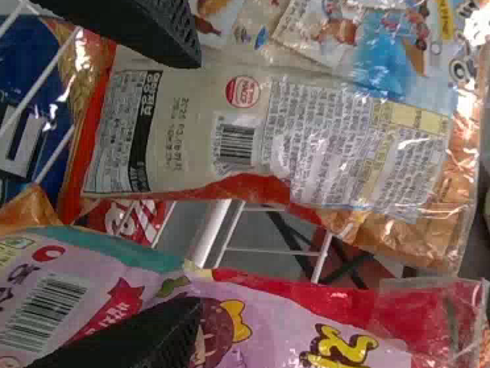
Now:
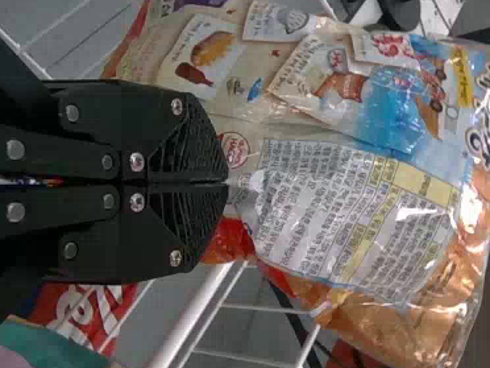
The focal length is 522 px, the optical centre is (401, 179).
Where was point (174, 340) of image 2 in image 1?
[206, 239]
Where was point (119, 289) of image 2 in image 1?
[152, 204]
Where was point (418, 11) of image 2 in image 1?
out of view
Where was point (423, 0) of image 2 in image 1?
out of view
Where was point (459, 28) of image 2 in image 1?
out of view
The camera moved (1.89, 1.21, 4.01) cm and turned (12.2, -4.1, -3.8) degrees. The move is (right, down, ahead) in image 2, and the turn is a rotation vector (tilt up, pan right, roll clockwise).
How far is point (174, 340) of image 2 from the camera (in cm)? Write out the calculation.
Same point in image 1: (206, 239)
Lens distortion: small
Corrected for the turn = (206, 239) rotated by (-12.2, 4.1, 3.8) degrees = (233, 341)
Disparity in x = 233 − 174 = 59 px
Pixels from centre = 233 − 401 = -168 px
Depth = (focal length × move right − pixels from centre × move ahead) / disparity = (522 × 1.89 − (-168) × 4.01) / 59 = (986.58 − (-673.68)) / 59 = 1660.26 / 59 = 28.1 cm
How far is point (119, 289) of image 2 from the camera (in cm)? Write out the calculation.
Same point in image 1: (152, 204)
Lens distortion: small
Corrected for the turn = (152, 204) rotated by (-12.2, 4.1, 3.8) degrees = (185, 300)
Disparity in x = 185 − 119 = 66 px
Pixels from centre = 185 − 401 = -216 px
Depth = (focal length × move right − pixels from centre × move ahead) / disparity = (522 × 1.89 − (-216) × 4.01) / 66 = (986.58 − (-866.16)) / 66 = 1852.74 / 66 = 28.1 cm
